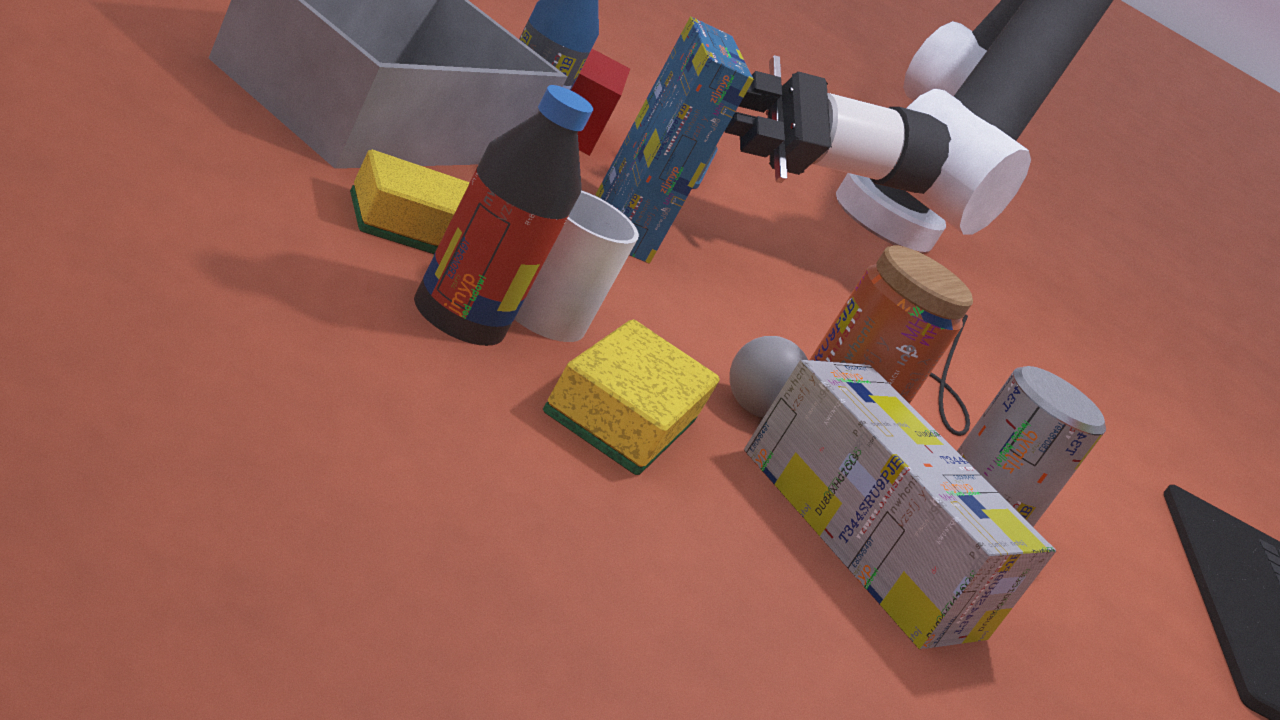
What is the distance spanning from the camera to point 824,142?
4.062 ft

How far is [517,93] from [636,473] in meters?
0.393

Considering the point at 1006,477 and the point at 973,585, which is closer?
the point at 973,585

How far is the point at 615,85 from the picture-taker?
132.8 cm

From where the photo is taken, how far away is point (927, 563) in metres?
0.896

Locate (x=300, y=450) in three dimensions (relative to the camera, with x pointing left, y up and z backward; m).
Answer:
(0.171, -0.046, -0.767)

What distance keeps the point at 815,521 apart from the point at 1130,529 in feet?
1.262

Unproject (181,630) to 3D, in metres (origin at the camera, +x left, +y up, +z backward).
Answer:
(0.188, -0.111, -0.624)

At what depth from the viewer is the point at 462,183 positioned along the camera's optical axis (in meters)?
1.056

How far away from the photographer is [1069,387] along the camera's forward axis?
1.074 meters

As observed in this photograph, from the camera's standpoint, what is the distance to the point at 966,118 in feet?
4.273

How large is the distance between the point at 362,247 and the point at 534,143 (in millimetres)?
155

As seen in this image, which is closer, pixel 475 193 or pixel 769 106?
pixel 475 193

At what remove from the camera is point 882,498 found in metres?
0.922

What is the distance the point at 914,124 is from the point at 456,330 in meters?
0.514

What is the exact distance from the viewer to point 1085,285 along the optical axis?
1791mm

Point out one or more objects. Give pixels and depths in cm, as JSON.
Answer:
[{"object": "box", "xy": [897, 504], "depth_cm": 91.4}, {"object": "sponge", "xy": [631, 395], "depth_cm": 90.7}]

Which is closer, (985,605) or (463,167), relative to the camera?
(985,605)
